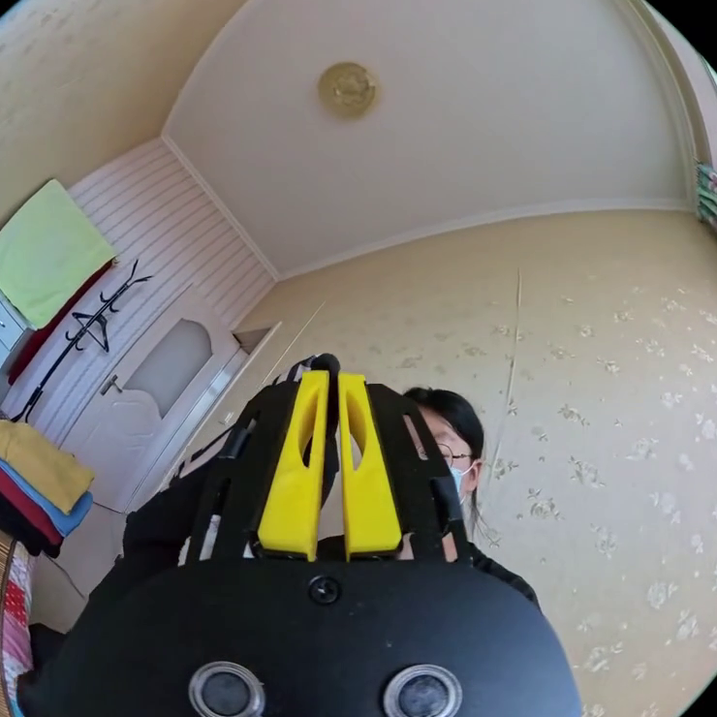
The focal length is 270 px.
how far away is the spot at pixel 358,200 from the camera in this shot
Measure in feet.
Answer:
6.4ft.
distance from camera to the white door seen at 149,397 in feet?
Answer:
6.3ft.
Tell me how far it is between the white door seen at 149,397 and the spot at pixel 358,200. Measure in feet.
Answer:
7.8ft.
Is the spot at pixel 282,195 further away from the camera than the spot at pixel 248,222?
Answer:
No.
